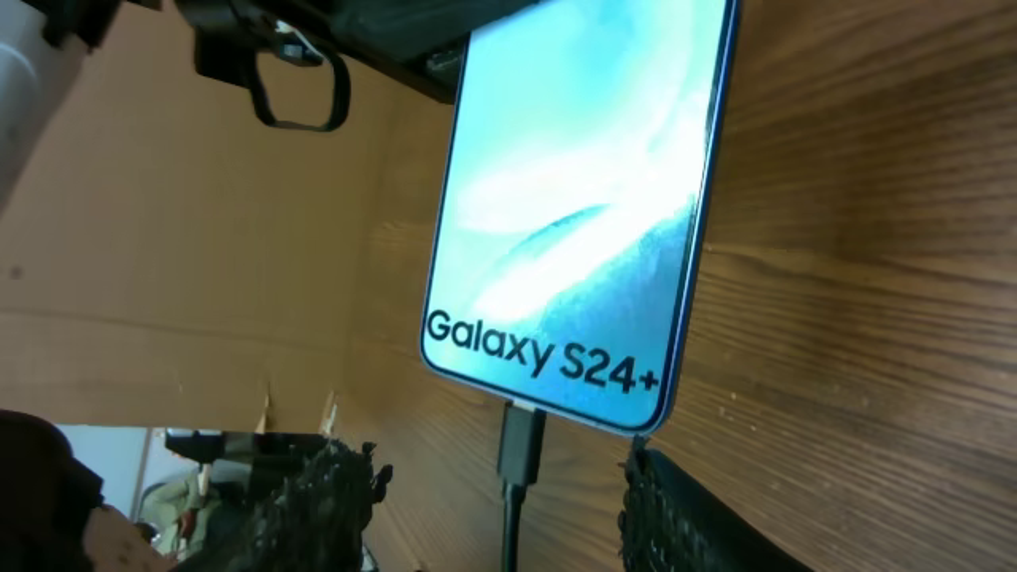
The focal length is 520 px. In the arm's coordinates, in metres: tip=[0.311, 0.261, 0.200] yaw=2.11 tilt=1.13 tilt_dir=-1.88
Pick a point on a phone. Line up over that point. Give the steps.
Phone: pixel (595, 81)
Going straight down, the gripper lands at: (921, 463)
Offset right in the image: about 0.009 m (as if seen from straight overhead; perspective puts the point's pixel left of the landing spot)
Offset up in the image: about 0.090 m
Image right, in the arm's axes = (cos(yaw), sin(yaw)) = (cos(2.11), sin(2.11)) = (-0.513, 0.858)
Image up, in the arm's axes = (-sin(yaw), cos(yaw)) = (-0.858, -0.513)
Move = offset right * image right + offset up * image up = 0.009 * (-0.513, 0.858) + 0.090 * (-0.858, -0.513) = (-0.082, -0.038) m
Target = tip + move = (0.311, 0.261) + (-0.082, -0.038) = (0.229, 0.223) m
Distance to move = sqrt((-0.082)^2 + (-0.038)^2) = 0.090 m
Lined up already (within 0.02 m)? 0.090 >= 0.02, so no
